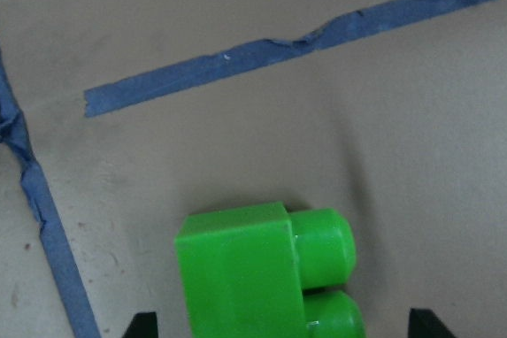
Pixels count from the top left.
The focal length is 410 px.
* **gripper centering move for the green block:** 0.5 inches left, 1.4 inches up
* **the green block camera range:** 5.0 inches
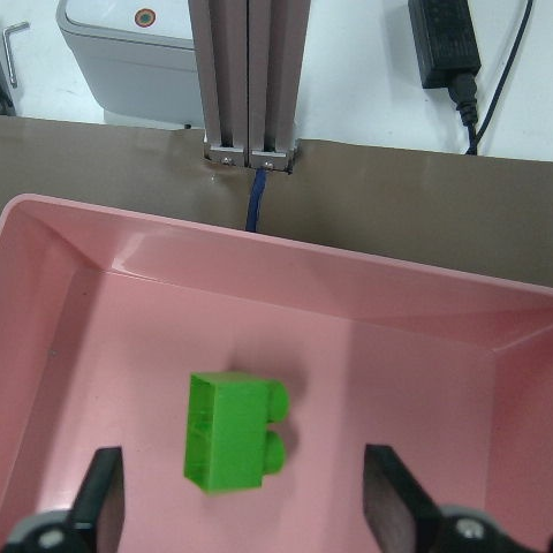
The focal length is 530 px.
* **the green block camera range:** 11.9 inches
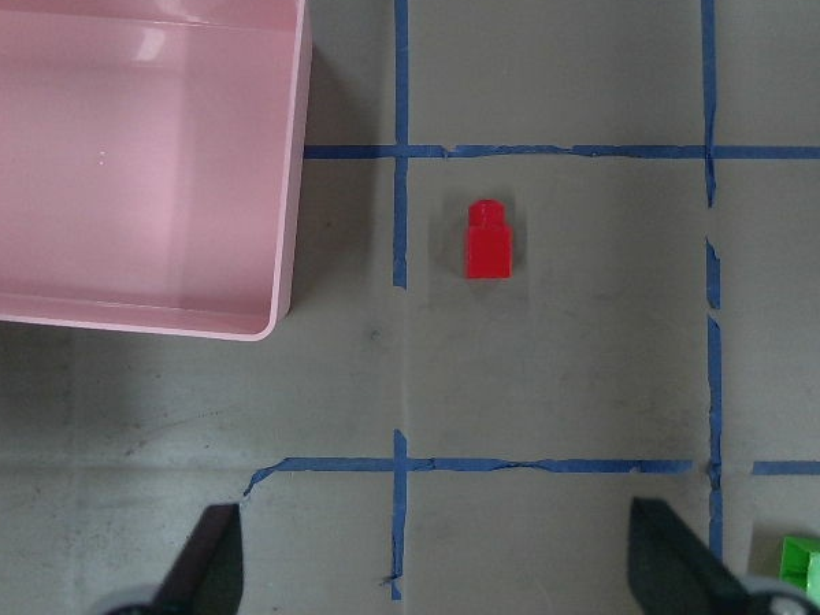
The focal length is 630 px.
* **the green block camera range:** 18.3 inches
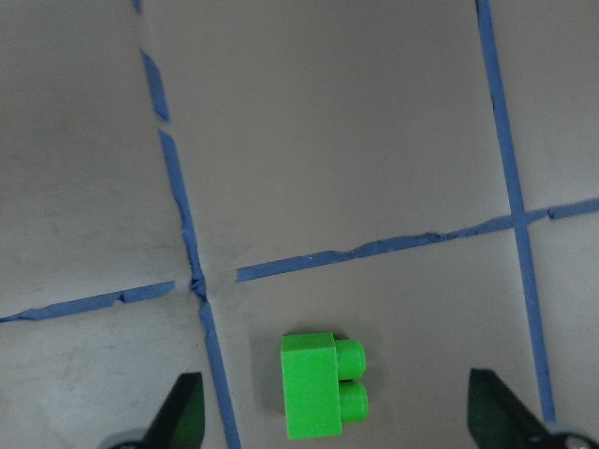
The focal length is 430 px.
* **the green block camera range:** 11.4 inches
